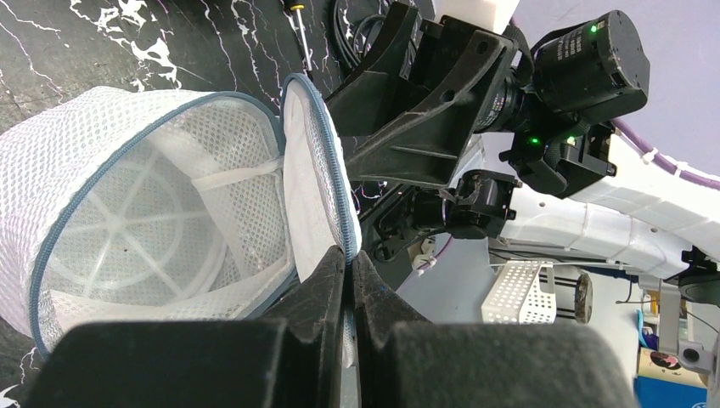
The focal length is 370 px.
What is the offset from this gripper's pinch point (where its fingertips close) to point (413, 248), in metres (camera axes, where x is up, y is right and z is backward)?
(-0.047, 0.097, -0.428)

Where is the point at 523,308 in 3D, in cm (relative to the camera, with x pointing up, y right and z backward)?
(-20.1, 33.8, -72.5)

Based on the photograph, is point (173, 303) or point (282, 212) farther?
point (173, 303)

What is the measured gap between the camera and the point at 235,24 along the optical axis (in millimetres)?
339

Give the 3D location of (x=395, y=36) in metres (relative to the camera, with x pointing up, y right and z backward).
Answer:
(0.123, 0.030, -0.263)

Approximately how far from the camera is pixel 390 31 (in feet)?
0.879

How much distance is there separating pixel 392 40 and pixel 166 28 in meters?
0.182

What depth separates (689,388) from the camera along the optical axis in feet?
6.939

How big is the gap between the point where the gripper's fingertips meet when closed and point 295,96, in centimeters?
7.7

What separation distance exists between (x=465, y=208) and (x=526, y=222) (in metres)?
0.075

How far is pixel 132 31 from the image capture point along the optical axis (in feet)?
0.895

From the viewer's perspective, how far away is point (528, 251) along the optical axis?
789 millimetres

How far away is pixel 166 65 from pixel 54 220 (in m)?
0.192

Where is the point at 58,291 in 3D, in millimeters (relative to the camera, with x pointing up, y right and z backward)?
(-54, -190, -233)

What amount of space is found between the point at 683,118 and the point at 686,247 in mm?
258

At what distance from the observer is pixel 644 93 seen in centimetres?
24.7

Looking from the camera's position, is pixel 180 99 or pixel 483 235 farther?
pixel 483 235

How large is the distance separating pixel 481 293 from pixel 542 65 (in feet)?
2.016

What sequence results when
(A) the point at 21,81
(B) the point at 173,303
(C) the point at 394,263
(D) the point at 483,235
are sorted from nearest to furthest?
1. (A) the point at 21,81
2. (B) the point at 173,303
3. (D) the point at 483,235
4. (C) the point at 394,263

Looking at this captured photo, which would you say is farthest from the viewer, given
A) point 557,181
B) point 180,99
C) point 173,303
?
point 557,181

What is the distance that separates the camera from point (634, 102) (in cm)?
25.7

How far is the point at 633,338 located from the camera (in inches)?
98.32

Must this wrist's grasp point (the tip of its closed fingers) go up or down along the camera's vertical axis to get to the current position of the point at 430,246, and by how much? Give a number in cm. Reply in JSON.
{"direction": "down", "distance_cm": 4.6}

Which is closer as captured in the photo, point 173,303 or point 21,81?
point 21,81

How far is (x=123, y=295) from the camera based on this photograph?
265 millimetres

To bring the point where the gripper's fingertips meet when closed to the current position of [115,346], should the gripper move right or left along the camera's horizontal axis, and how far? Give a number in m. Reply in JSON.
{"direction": "left", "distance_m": 0.019}

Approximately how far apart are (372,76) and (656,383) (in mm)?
2912
